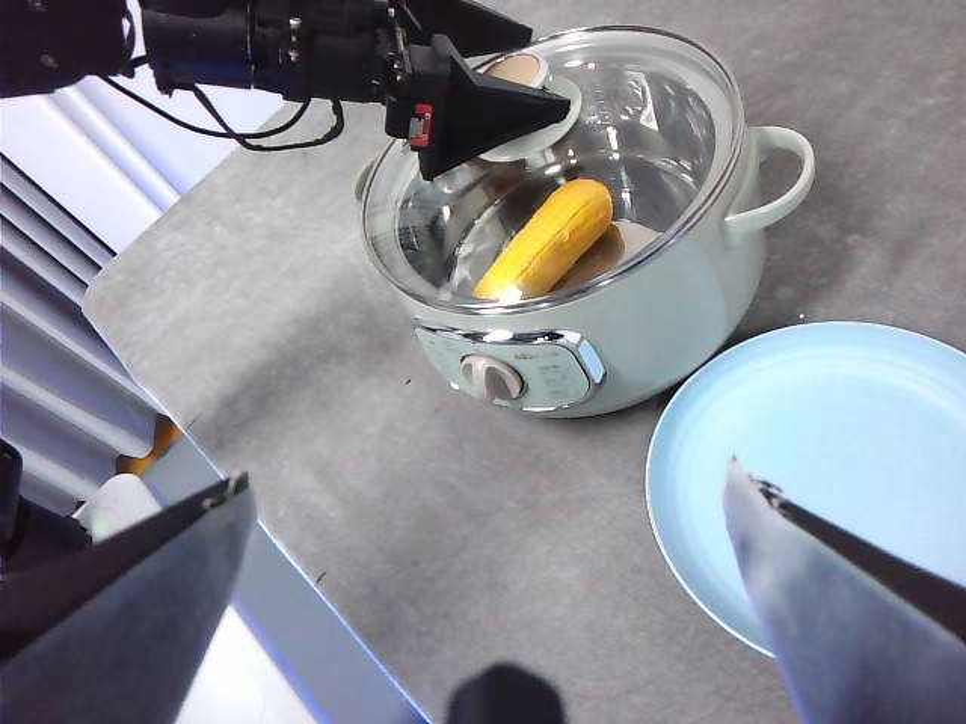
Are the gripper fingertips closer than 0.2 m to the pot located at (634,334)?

No.

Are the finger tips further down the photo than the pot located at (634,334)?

Yes.

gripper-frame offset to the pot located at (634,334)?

0.079 m to the right, 0.052 m down, 0.246 m forward.

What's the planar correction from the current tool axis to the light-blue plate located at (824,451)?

0.189 m to the right, 0.118 m down.

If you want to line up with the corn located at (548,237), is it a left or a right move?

Right.

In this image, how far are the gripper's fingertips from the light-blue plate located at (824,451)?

~0.321 m.

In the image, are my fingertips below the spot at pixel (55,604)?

No.

